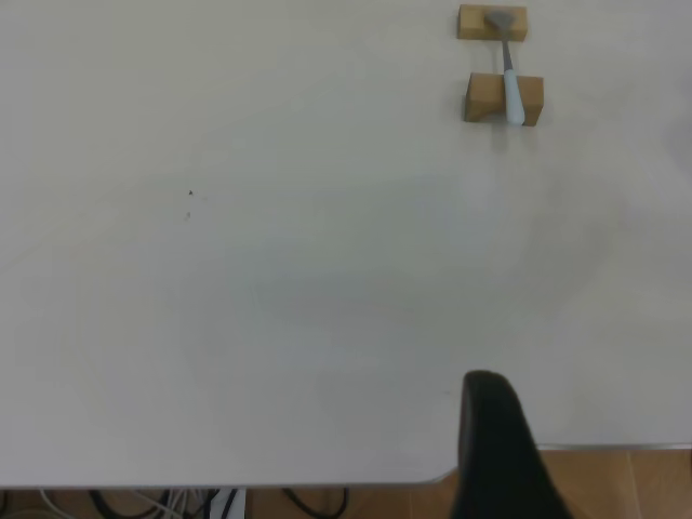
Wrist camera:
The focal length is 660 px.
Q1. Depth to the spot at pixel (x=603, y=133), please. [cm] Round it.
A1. About 57 centimetres

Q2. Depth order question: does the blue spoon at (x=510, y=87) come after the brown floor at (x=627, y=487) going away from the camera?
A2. No

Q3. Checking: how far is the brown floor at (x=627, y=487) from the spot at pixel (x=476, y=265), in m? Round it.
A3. About 1.06 metres

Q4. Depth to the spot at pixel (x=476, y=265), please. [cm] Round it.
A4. About 52 centimetres

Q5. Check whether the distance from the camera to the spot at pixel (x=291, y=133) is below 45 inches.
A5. Yes

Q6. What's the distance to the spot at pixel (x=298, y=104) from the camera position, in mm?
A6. About 594 millimetres

